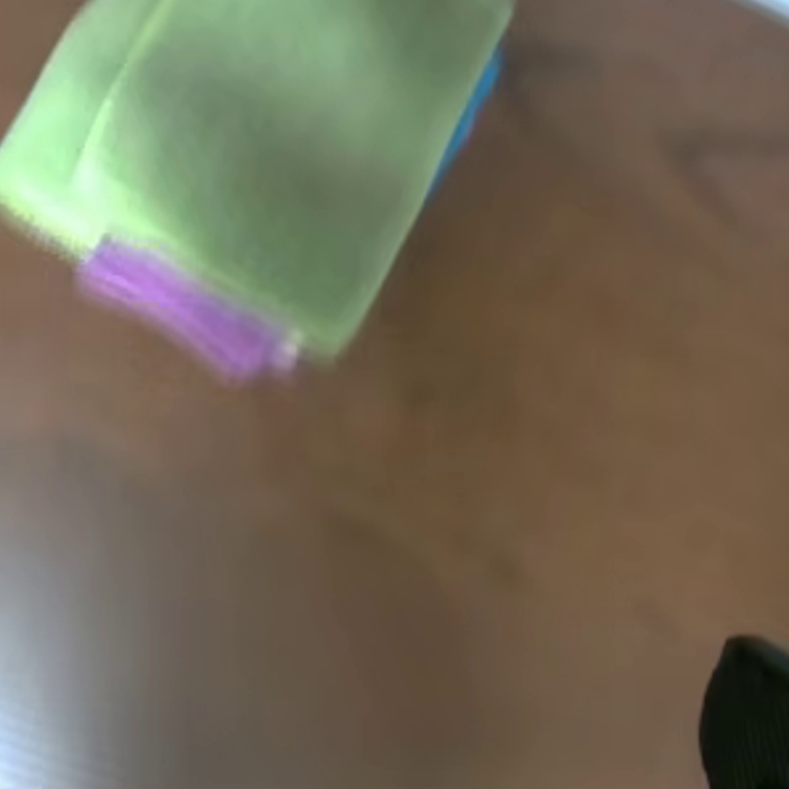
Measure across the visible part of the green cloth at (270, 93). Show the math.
Actual size ≈ 13.0 cm
Opposite edges: (90, 3), (434, 175)
Size in pixels = √((434 − 90)² + (175 − 3)²) = 385 px
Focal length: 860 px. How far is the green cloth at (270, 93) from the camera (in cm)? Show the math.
Distance = focal length × actual size / size in pixels = 860 × 13.0 / 385 = 29.0 cm
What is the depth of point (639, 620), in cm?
44.5
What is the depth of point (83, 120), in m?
0.275
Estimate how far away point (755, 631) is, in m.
0.460
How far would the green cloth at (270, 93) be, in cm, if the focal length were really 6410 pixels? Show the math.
Distance = focal length × actual size / size in pixels = 6410 × 13.0 / 385 = 216.4 cm
